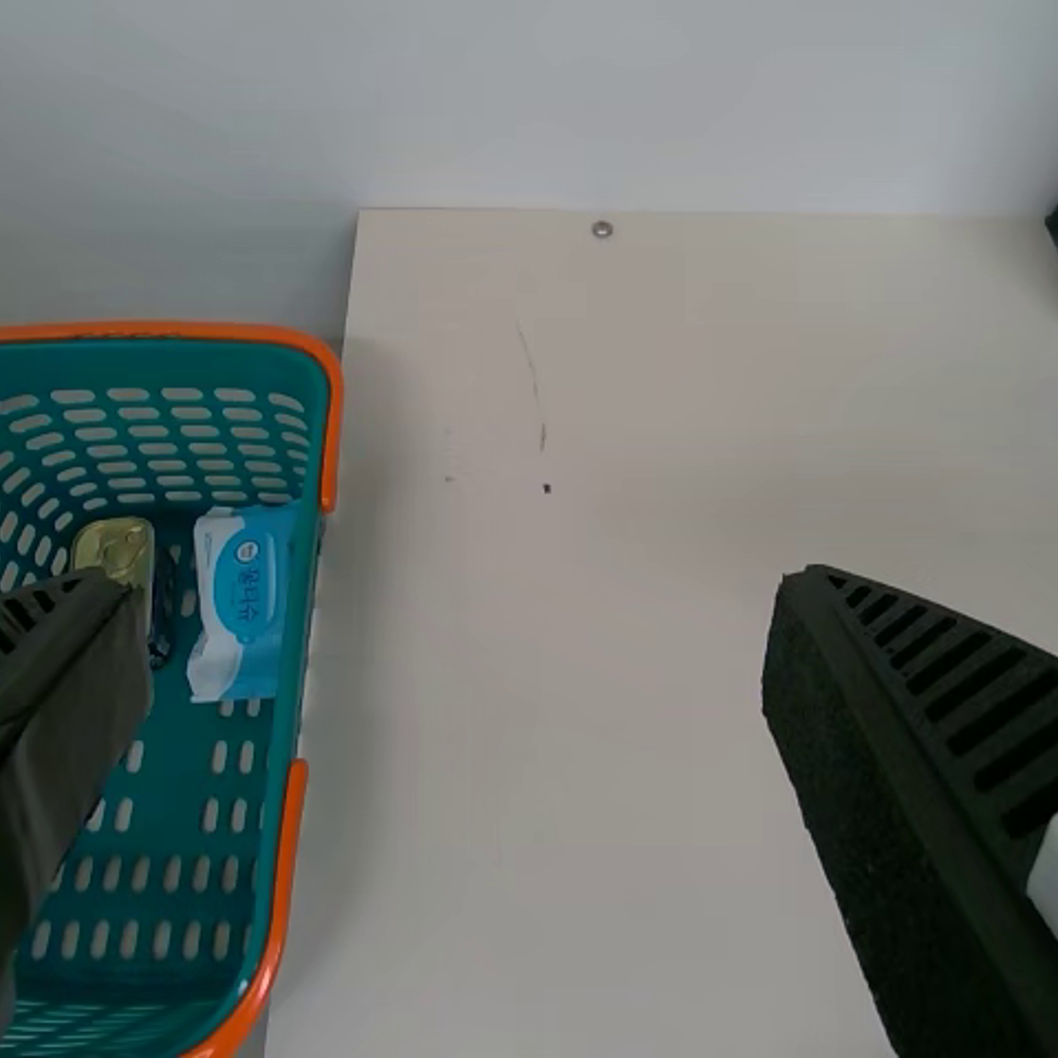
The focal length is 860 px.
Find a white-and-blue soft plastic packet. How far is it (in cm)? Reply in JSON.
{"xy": [243, 545], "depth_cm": 58.3}
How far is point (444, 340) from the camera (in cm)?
55.1
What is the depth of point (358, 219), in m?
0.61
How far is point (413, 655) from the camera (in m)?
0.46
